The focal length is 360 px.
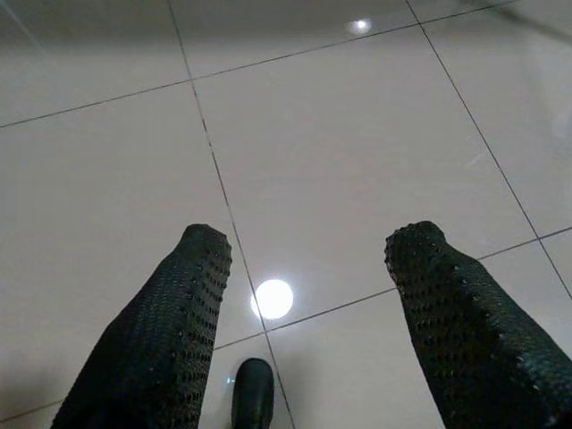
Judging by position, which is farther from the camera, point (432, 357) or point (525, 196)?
point (525, 196)

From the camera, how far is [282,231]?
691 mm

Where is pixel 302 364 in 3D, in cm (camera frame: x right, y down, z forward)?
(2.6, 26.2, 61.3)

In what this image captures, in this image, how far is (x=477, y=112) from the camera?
81.9 cm

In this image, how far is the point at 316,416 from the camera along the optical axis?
1.949 feet

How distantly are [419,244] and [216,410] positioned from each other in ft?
2.063

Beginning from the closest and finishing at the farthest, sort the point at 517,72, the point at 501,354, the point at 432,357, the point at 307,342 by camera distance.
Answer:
the point at 501,354 → the point at 432,357 → the point at 307,342 → the point at 517,72

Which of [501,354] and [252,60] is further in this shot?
[252,60]

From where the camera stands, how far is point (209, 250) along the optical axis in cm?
8.3

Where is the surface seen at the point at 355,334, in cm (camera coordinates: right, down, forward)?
(11.9, 21.7, 62.7)

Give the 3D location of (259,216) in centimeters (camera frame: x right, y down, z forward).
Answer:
(-5.3, 1.3, 70.0)

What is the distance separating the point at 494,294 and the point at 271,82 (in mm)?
817

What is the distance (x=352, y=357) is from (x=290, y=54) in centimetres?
66.3

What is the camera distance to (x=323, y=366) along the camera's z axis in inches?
24.07

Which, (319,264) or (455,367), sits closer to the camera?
(455,367)

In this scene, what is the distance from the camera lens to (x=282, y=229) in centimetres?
69.2

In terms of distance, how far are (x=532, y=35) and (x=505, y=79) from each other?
0.143 meters

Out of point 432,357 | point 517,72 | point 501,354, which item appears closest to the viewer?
point 501,354

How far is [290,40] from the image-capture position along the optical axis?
854mm

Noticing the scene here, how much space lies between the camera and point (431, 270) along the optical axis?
0.078 m

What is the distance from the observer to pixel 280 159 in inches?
29.39
